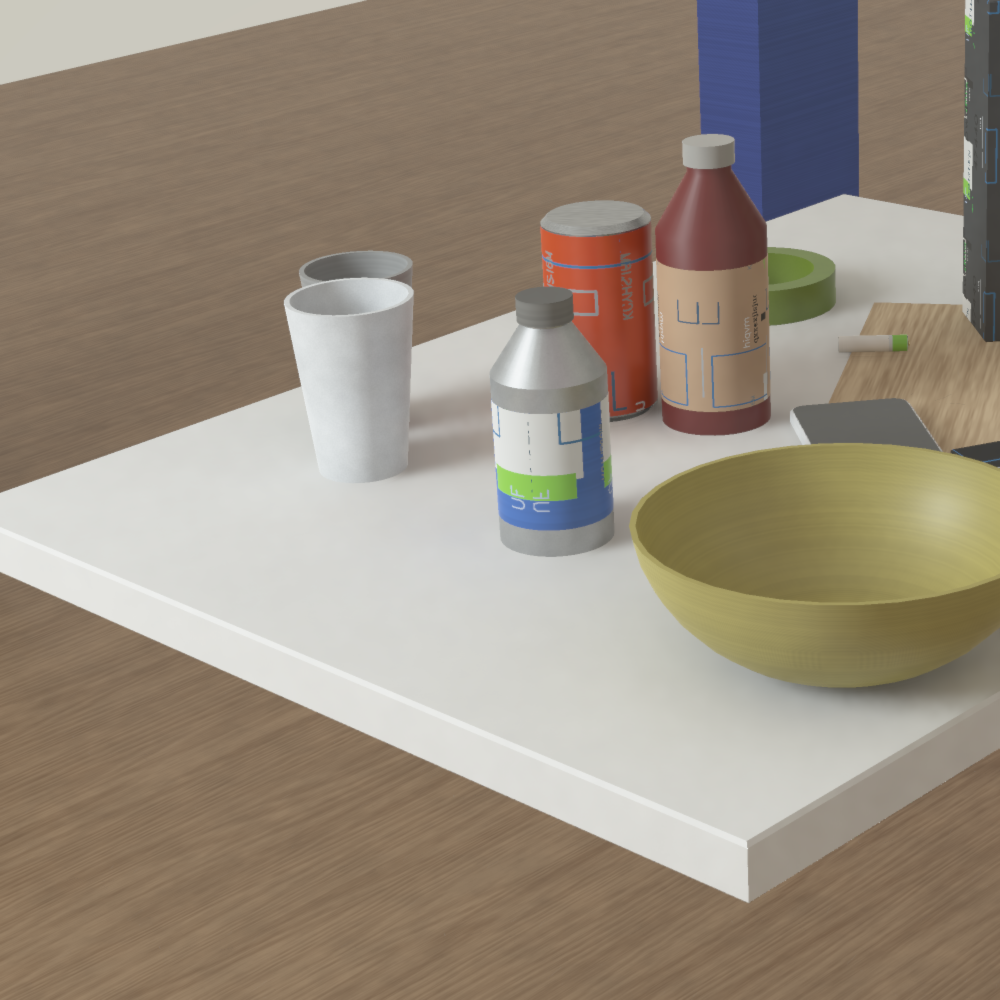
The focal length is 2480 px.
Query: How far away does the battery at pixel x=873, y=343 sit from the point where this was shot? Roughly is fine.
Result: Roughly 1.6 metres from the viewpoint.
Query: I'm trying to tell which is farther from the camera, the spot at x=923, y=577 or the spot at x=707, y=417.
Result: The spot at x=707, y=417 is the more distant one.
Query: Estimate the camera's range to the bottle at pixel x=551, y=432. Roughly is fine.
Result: Somewhere near 1.3 metres.
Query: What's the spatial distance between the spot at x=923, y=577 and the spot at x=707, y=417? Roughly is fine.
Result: 0.3 metres or so.
